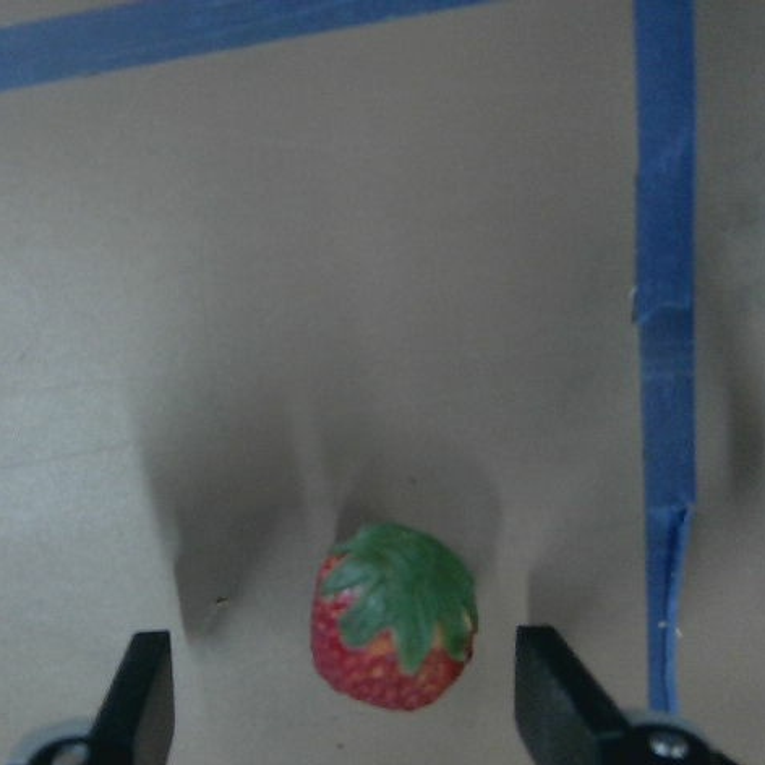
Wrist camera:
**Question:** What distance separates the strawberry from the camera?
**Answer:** 13.0 centimeters

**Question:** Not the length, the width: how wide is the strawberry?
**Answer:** 2.9 centimeters

